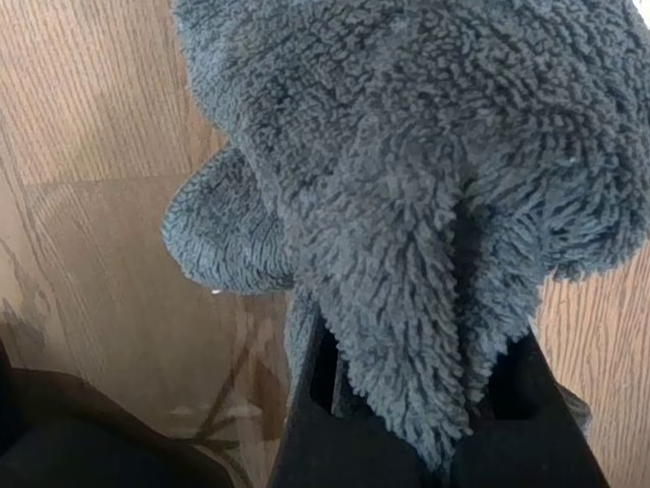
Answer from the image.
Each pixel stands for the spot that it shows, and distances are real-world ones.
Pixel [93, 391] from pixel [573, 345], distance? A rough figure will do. approx. 404 millimeters
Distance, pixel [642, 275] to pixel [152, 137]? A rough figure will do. approx. 390 millimeters
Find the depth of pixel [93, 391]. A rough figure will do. approx. 562 millimeters
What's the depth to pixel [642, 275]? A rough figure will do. approx. 510 millimeters
